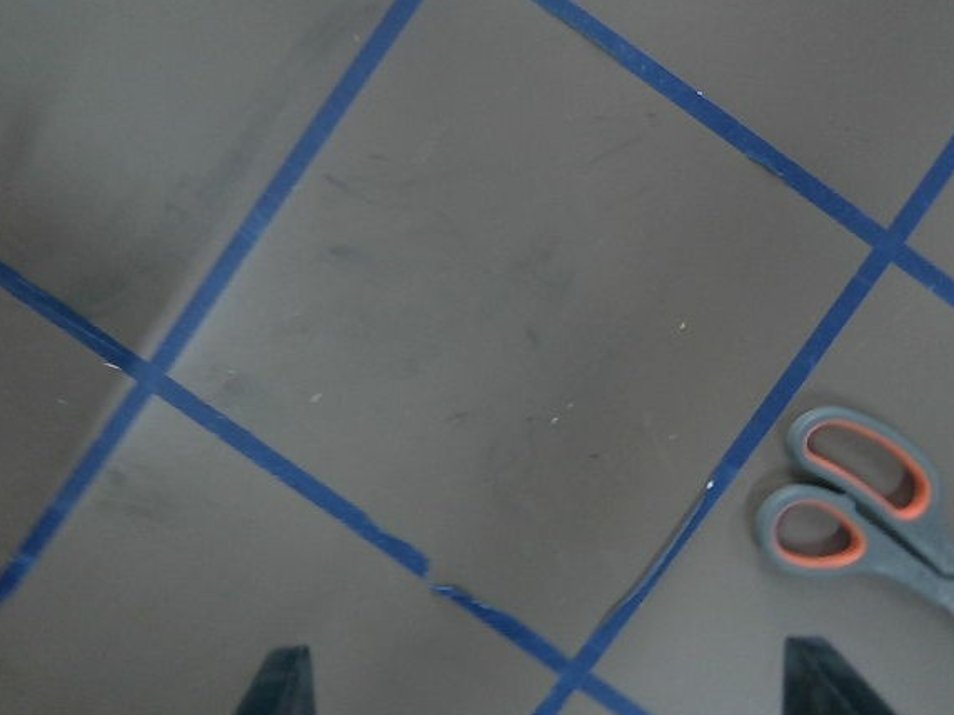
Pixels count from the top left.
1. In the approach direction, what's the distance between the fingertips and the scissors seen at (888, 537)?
Approx. 19.3 cm
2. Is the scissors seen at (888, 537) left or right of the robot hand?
Right
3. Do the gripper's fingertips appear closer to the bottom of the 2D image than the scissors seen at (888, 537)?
Yes
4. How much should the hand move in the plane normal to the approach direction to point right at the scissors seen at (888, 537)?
17.1 cm right, then 3.3 cm down
